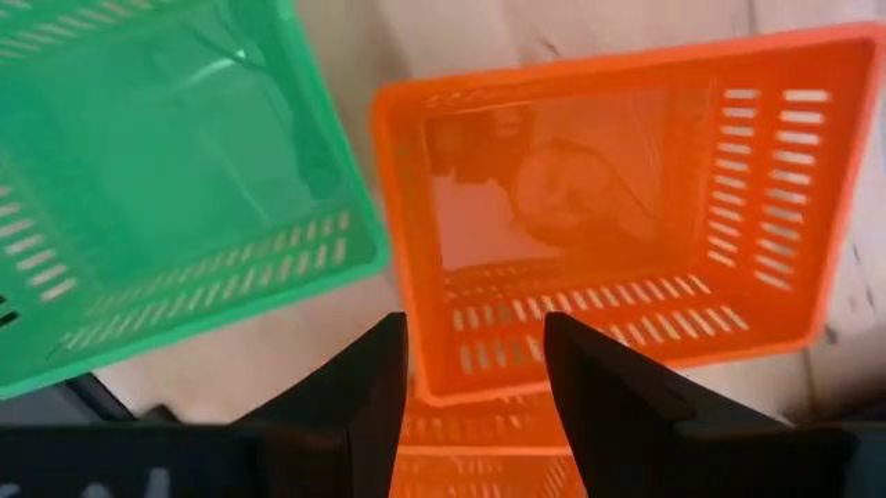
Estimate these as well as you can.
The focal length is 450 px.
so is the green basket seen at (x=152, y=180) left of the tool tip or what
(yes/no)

Yes.

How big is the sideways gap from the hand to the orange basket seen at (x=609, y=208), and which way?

6.5 cm to the right.

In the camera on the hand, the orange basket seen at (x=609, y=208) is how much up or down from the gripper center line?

0.4 cm up.

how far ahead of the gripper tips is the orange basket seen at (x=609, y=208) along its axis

9.7 cm.

